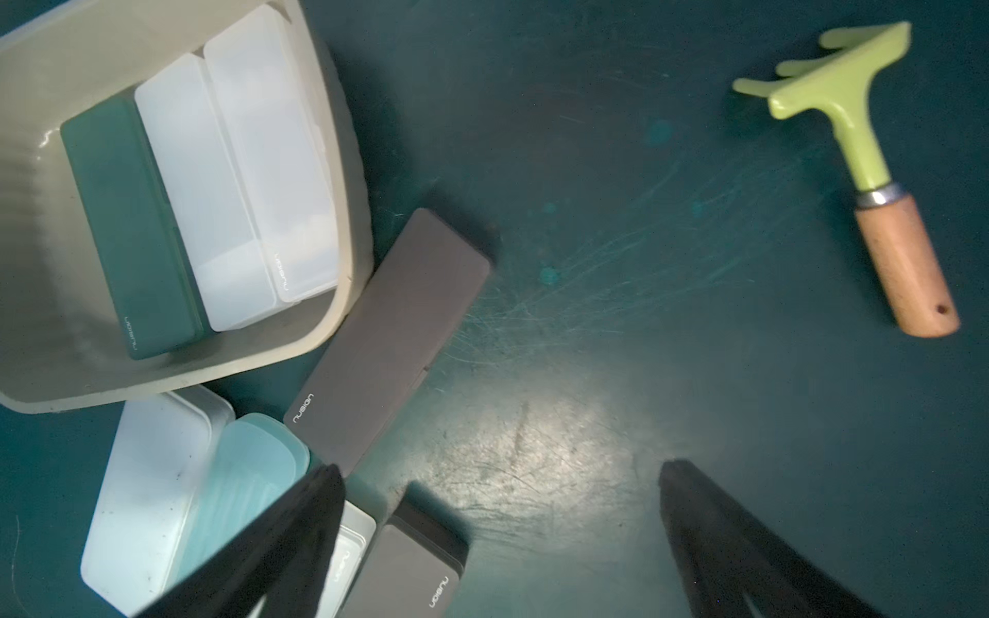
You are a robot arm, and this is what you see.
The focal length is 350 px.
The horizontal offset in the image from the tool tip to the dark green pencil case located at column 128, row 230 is 30.1 centimetres to the left.
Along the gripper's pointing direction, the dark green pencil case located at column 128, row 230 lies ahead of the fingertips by 21.0 centimetres.
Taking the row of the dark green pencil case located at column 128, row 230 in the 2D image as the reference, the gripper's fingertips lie below it.
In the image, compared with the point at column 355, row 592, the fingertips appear higher.
